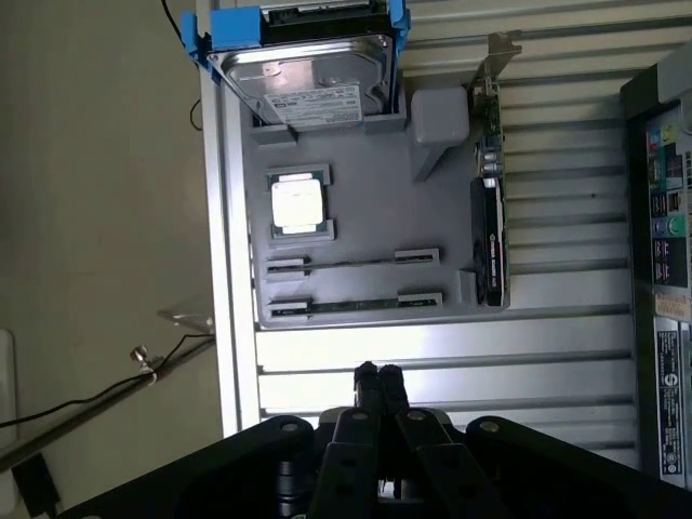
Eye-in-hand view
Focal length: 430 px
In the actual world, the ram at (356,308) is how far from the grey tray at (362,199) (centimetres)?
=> about 9.3 cm
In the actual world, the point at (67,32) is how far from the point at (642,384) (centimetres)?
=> about 164.4 cm
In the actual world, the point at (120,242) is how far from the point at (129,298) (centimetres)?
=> about 17.2 cm
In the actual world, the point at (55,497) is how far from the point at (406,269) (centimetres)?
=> about 152.4 cm
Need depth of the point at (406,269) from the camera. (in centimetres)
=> about 35.9 cm
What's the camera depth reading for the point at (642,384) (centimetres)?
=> about 34.4 cm
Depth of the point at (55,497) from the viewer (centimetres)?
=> about 130.7 cm
